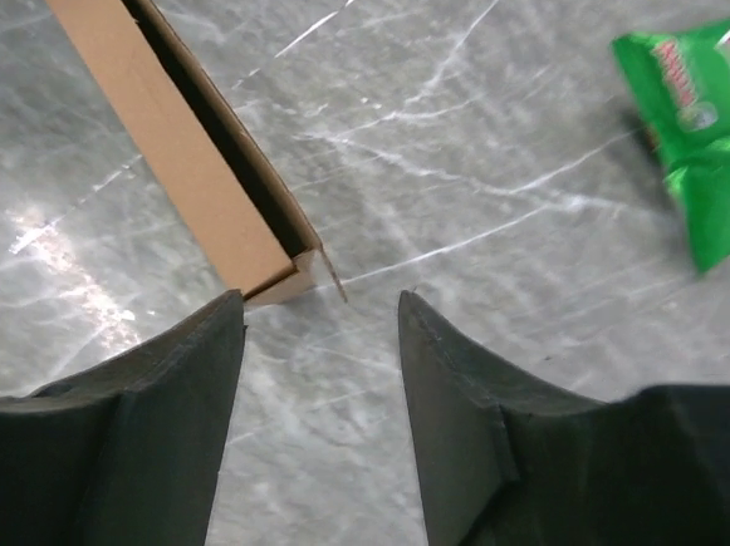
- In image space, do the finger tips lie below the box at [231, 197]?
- Yes
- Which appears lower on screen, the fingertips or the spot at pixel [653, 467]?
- The spot at pixel [653, 467]
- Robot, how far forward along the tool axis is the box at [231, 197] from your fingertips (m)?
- 0.070 metres
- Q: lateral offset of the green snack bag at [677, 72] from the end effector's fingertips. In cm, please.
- Right: 21.4 centimetres
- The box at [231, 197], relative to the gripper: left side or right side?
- Left
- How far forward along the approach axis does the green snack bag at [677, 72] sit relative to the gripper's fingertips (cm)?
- 19.4 centimetres
